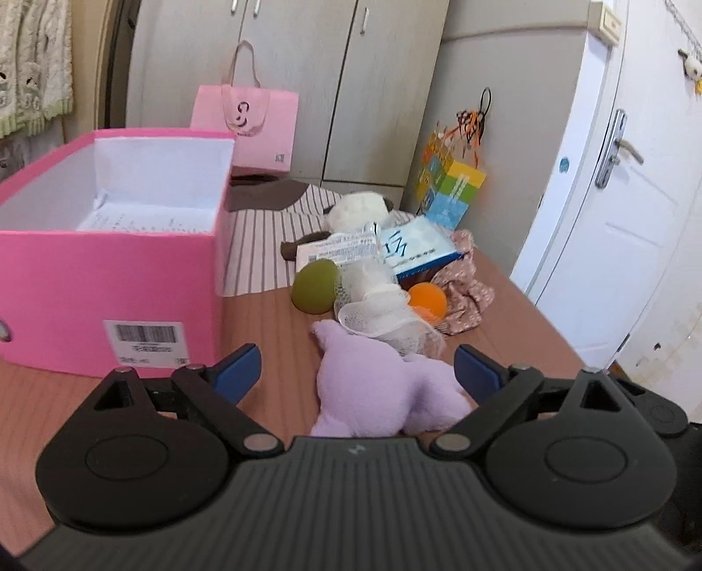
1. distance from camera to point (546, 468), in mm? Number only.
47
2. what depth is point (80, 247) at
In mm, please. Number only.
115
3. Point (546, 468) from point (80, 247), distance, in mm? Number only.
188
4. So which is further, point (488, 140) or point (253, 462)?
point (488, 140)
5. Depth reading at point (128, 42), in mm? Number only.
693
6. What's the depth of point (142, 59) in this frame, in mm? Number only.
687
